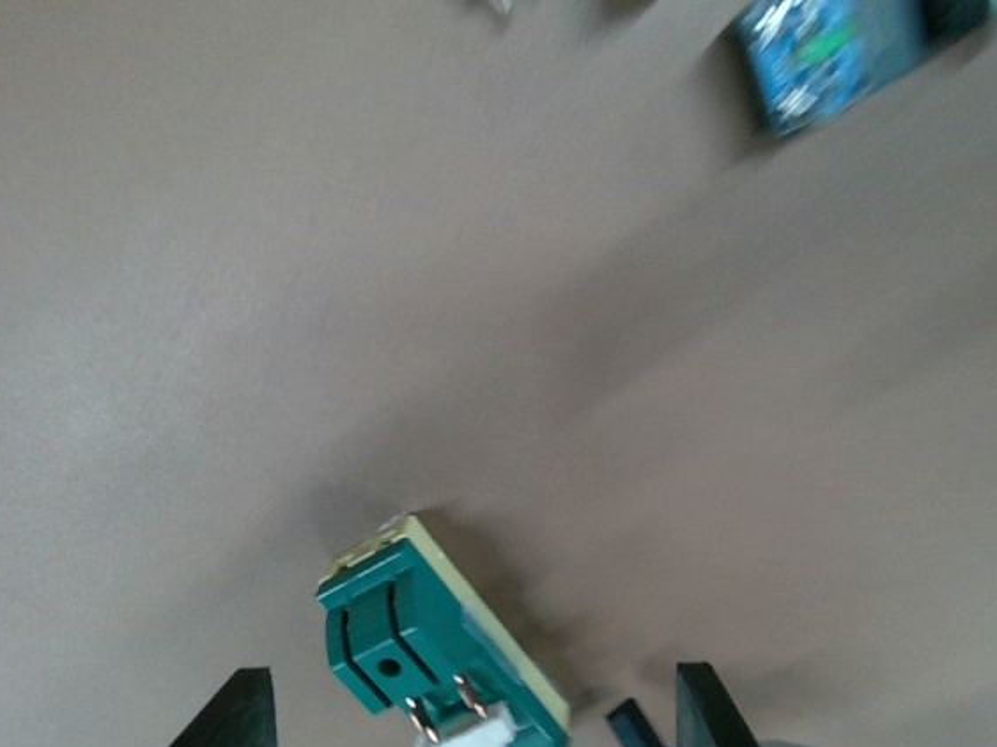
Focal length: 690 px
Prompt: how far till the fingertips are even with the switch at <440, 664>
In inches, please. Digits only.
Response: 3.0

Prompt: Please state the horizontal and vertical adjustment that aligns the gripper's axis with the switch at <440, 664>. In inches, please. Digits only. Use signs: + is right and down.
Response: -0.7, 1.3

